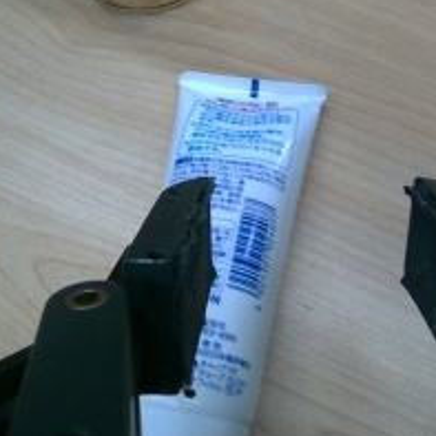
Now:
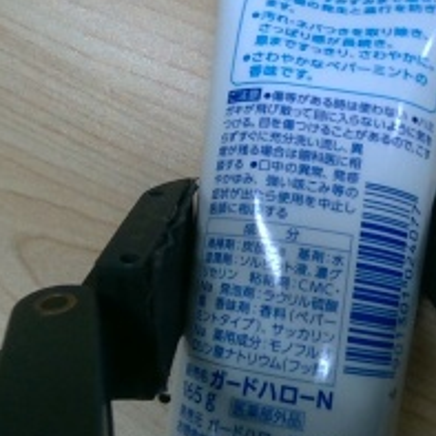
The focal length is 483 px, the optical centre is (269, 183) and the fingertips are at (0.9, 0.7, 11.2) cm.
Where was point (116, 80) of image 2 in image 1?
[111, 167]
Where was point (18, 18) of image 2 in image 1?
[55, 134]
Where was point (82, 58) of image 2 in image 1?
[92, 155]
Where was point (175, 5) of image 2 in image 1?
[150, 127]
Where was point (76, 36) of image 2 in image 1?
[89, 143]
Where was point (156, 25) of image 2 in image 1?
[138, 137]
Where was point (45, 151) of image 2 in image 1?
[61, 207]
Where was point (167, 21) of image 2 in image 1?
[144, 135]
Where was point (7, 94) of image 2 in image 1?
[42, 175]
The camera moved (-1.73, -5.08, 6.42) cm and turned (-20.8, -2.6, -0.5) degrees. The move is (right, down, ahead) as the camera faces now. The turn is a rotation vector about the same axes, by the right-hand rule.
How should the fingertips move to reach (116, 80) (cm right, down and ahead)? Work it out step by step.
In image 1: (111, 167)
Lens distortion: small
With the camera's turn undone = (111, 167) rotated by (20.8, 2.6, 0.5) degrees = (124, -19)
Shift in y = -19 - 80 = -99 px
Pixels from centre = -19 - 183 = -202 px
Depth = (focal length * move down - pixels from centre * move ahead) / shift = (483 * (-5.08) - (-202) * 6.42) / (-99) = (-2453.64 - (-1296.84)) / (-99) = -1156.8 / (-99) = 11.7 cm
Right of the camera = (x - centre x) * depth / focal length = (116 - 269) * 11.7 / 483 = -3.7 cm
Down from the camera = (y - centre y) * depth / focal length = (80 - 183) * 11.7 / 483 = -2.5 cm
From the fingertips = (right, down, depth) - fingertips = (-3.7, -2.5, 11.7) - (0.9, 0.7, 11.2) = (-4.6, -3.2, 0.5) cm
Would the fingertips close on that exact spot? no
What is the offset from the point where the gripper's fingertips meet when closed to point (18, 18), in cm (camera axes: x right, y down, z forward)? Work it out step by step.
In image 1: (55, 134)
Lens distortion: small
With the camera's turn undone = (55, 134) rotated by (20.8, 2.6, 0.5) degrees = (60, -58)
Shift in y = -58 - 18 = -76 px
Pixels from centre = -58 - 183 = -241 px
Depth = (focal length * move down - pixels from centre * move ahead) / shift = (483 * (-5.08) - (-241) * 6.42) / (-76) = (-2453.64 - (-1547.22)) / (-76) = -906.42 / (-76) = 11.9 cm
Right of the camera = (x - centre x) * depth / focal length = (18 - 269) * 11.9 / 483 = -6.2 cm
Down from the camera = (y - centre y) * depth / focal length = (18 - 183) * 11.9 / 483 = -4.1 cm
From the fingertips = (right, down, depth) - fingertips = (-6.2, -4.1, 11.9) - (0.9, 0.7, 11.2) = (-7.1, -4.8, 0.7) cm
Would the fingertips close on that exact spot? no
